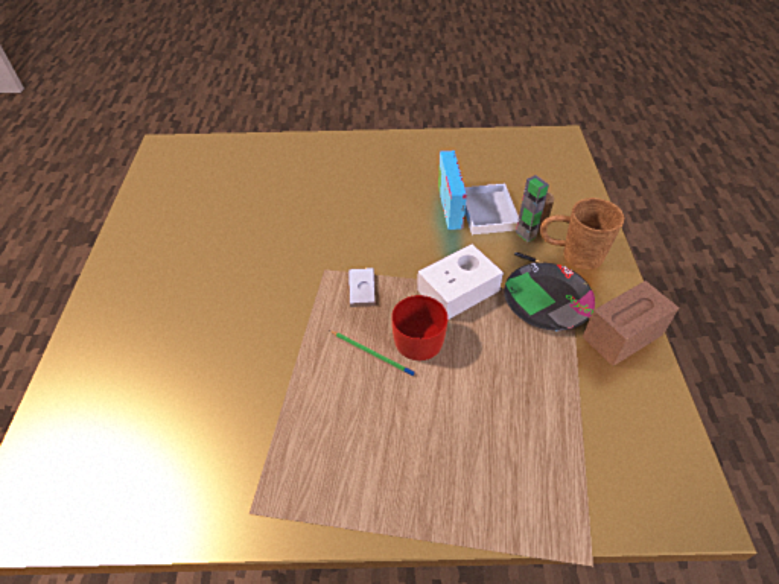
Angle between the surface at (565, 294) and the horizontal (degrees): 0
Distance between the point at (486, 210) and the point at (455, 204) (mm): 92
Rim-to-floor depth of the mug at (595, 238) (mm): 81
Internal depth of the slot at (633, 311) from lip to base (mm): 4
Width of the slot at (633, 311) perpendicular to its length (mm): 21
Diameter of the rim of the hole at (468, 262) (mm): 33
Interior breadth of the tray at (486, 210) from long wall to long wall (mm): 77
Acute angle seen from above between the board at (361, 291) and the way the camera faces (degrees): 2
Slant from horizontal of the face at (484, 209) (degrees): 0
